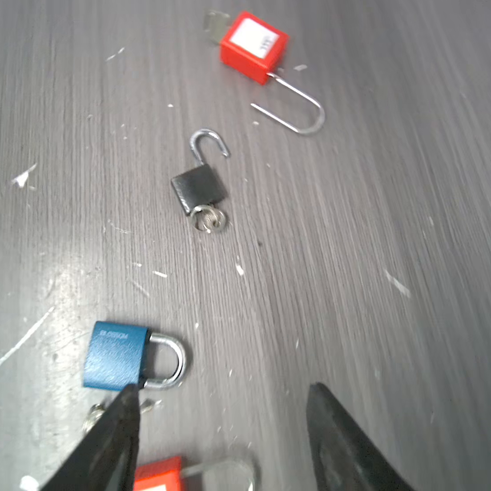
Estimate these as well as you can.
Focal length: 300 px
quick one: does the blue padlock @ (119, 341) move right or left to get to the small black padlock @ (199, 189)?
Right
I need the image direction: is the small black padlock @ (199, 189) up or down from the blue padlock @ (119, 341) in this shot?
Up
